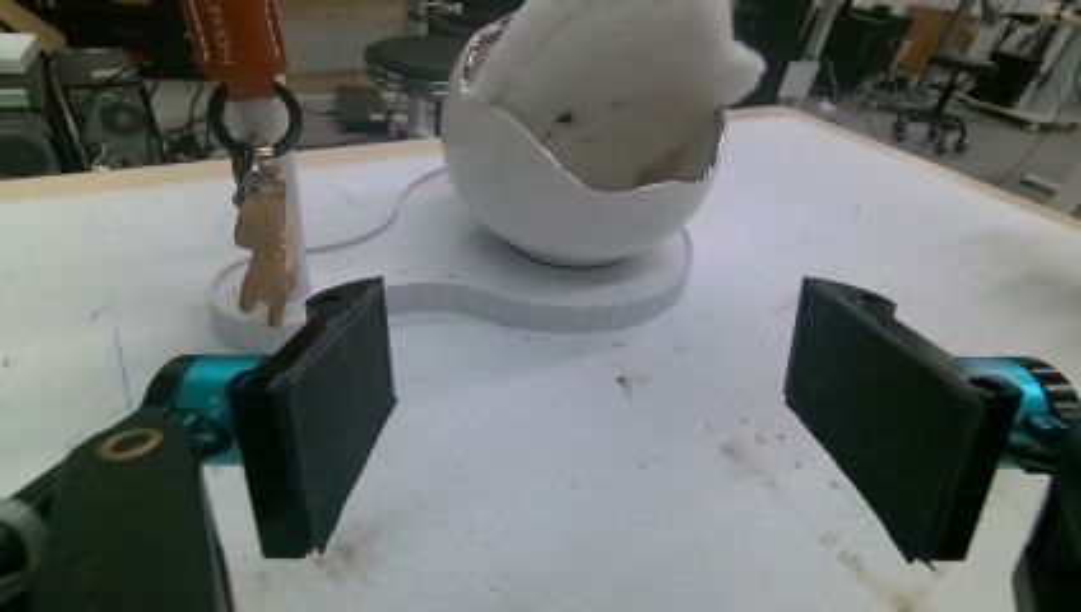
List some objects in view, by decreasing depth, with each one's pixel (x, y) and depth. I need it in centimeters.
1. black stool: [939, 123]; 316.9 cm
2. computer tower: [110, 105]; 126.6 cm
3. computer tower: [36, 138]; 107.9 cm
4. black office chair: [416, 67]; 104.4 cm
5. black stool: [416, 67]; 104.4 cm
6. white stand: [432, 253]; 27.7 cm
7. white plush toy: [620, 93]; 24.6 cm
8. white ceramic bowl: [493, 161]; 23.5 cm
9. wooden keychain: [263, 228]; 19.9 cm
10. orange key tag: [238, 44]; 17.4 cm

